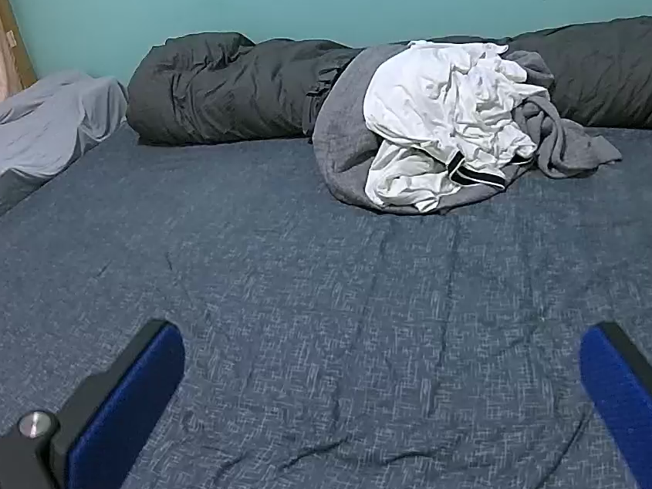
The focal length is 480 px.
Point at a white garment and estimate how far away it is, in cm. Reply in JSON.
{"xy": [440, 103], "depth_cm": 90.2}
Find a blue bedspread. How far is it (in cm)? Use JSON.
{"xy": [380, 465], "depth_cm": 42.5}
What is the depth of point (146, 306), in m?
0.65
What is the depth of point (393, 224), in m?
0.79
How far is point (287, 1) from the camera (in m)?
1.36
